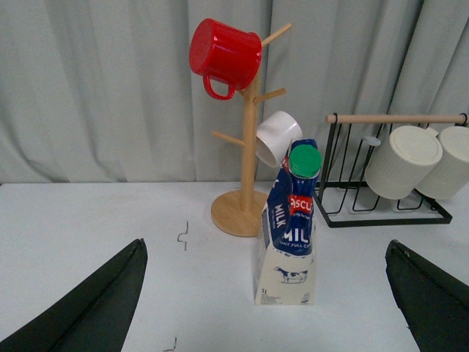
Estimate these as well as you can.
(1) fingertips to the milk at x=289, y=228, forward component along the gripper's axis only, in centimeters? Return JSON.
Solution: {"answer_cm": 15}
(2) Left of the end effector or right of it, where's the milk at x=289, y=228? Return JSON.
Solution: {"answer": "right"}
